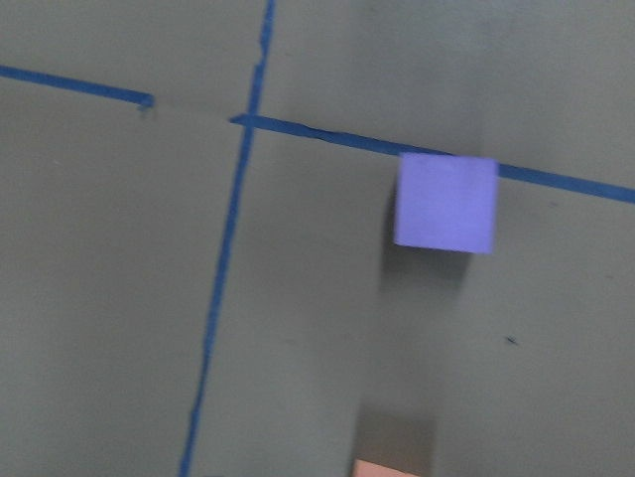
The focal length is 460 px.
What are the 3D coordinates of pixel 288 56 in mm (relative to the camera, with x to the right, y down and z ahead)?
(-24, -145, 368)

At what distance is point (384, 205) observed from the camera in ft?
1.184

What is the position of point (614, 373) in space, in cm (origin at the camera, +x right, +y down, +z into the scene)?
(21.9, 10.1, 33.8)

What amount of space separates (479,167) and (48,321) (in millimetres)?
388

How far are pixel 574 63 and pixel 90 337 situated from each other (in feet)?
1.483

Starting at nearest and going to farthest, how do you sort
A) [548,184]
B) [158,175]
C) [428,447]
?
[548,184]
[428,447]
[158,175]

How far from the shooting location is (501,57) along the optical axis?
341 millimetres

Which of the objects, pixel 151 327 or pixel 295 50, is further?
pixel 151 327

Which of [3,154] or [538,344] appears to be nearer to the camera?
[538,344]

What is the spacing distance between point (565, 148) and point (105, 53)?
38.1 cm

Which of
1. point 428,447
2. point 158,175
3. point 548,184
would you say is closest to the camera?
point 548,184

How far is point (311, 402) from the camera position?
1.240 ft

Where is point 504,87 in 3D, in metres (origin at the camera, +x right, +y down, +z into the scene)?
(0.139, -0.111, 0.342)

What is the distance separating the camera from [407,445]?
0.366 m

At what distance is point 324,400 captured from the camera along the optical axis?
376 mm

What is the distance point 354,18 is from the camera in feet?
1.174

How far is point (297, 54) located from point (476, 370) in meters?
0.285

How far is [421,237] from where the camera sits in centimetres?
30.1

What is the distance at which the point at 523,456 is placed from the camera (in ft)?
1.154

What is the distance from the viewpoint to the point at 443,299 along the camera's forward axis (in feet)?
1.171

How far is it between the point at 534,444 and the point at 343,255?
0.205m

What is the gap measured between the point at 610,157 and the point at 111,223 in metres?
0.401
